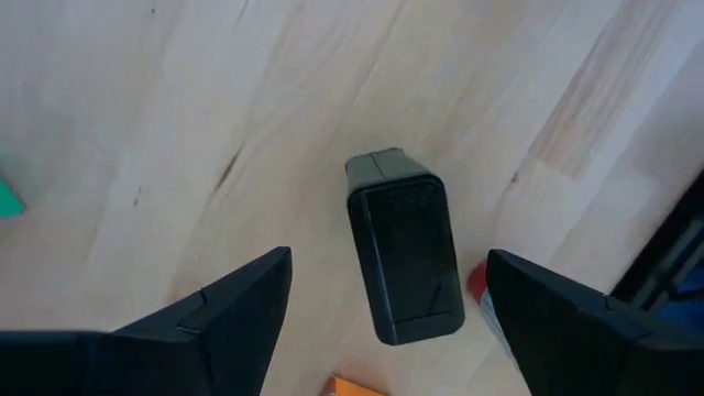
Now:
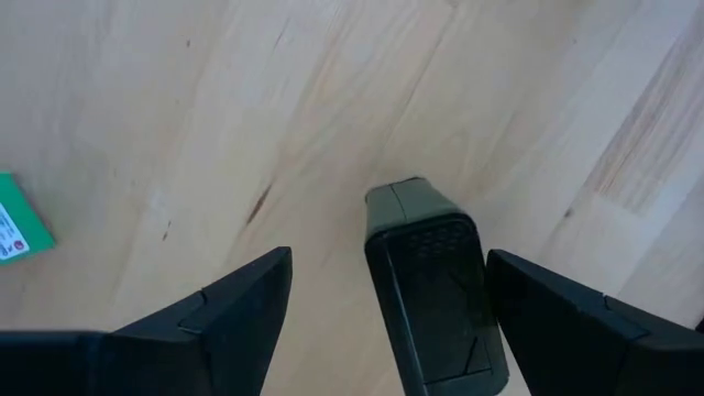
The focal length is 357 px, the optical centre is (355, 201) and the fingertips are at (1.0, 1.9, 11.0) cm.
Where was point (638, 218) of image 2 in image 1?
[575, 182]
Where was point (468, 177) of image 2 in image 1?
[425, 142]
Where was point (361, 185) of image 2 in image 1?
[326, 148]
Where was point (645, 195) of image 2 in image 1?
[580, 162]
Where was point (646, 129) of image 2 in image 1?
[583, 99]
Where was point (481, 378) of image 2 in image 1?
[441, 318]
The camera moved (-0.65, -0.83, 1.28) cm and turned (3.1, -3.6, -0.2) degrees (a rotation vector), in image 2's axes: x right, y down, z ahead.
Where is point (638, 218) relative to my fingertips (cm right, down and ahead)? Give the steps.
In image 1: (575, 182)
Lens distortion: small
Corrected for the turn = (575, 182) rotated by (-3.1, 3.6, 0.2) degrees = (607, 202)
Parallax in x = 607 - 638 = -31 px
Pixels from centre = 607 - 355 = 252 px
Depth = (focal length × move right - pixels from centre × move ahead) / parallax = (357 × (-0.65) - 252 × 1.28) / (-31) = (-232.05 - 322.56) / (-31) = -554.61 / (-31) = 17.9 cm
Right of the camera ≈ 14.4 cm
Down from the camera ≈ 0.9 cm
From the fingertips = (right, down, depth) - fingertips = (14.4, 0.9, 17.9) - (1.0, 1.9, 11.0) = (13.4, -1.0, 6.9) cm
Between the fingers? no
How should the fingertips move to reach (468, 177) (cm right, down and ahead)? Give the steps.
In image 1: (425, 142)
Lens distortion: small
Corrected for the turn = (425, 142) rotated by (-3.1, 3.6, 0.2) degrees = (448, 161)
Parallax in x = 448 - 468 = -20 px
Pixels from centre = 448 - 355 = 93 px
Depth = (focal length × move right - pixels from centre × move ahead) / parallax = (357 × (-0.65) - 93 × 1.28) / (-20) = (-232.05 - 119.04) / (-20) = -351.09 / (-20) = 17.6 cm
Right of the camera = (x - centre x) × depth / focal length = (468 - 355) × 17.6 / 357 = 5.6 cm
Down from the camera = (y - centre y) × depth / focal length = (177 - 201) × 17.6 / 357 = -1.2 cm
From the fingertips = (right, down, depth) - fingertips = (5.6, -1.2, 17.6) - (1.0, 1.9, 11.0) = (4.6, -3.1, 6.6) cm
Between the fingers? no
